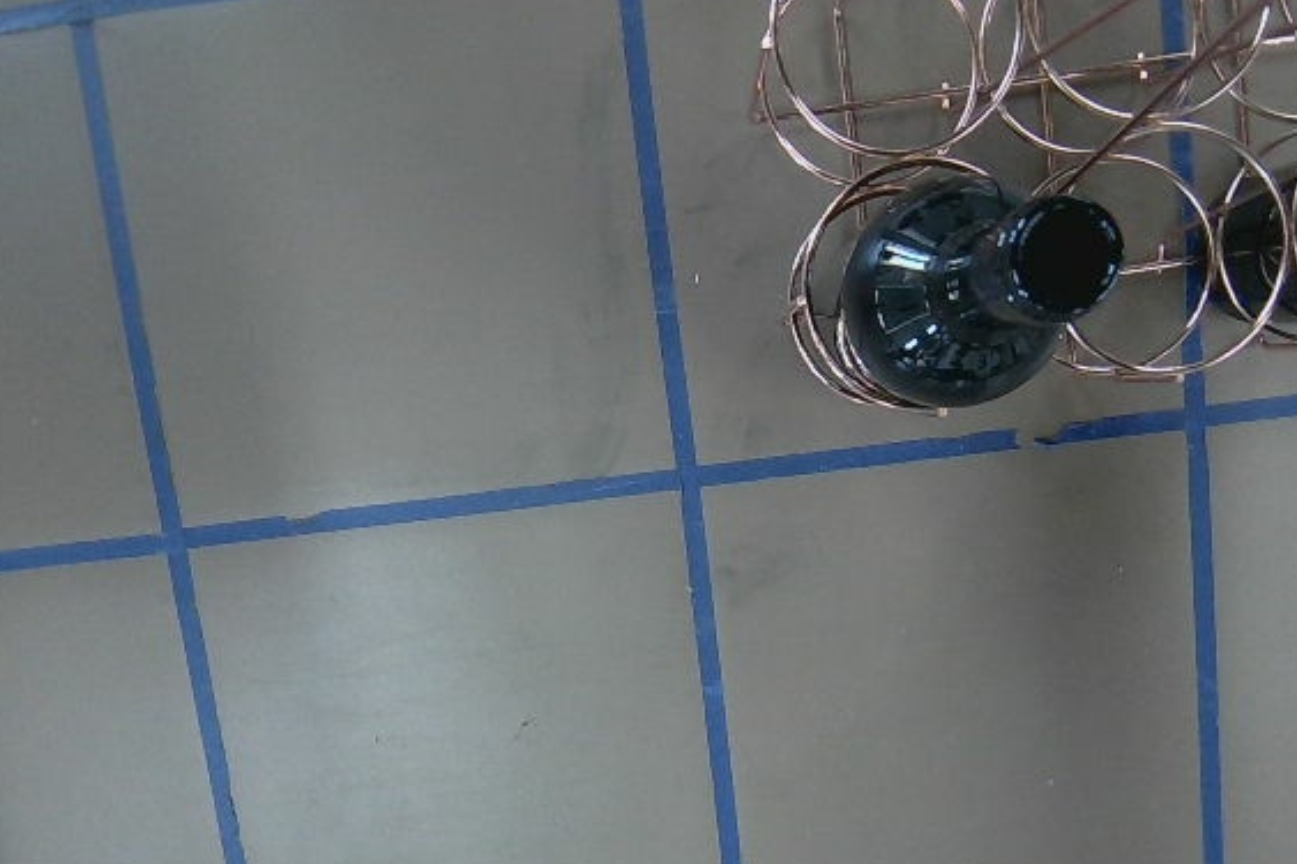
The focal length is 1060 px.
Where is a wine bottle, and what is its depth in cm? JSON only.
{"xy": [966, 282], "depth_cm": 28.5}
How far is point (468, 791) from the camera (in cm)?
52.2
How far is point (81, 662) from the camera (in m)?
0.512
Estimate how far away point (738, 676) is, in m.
0.513
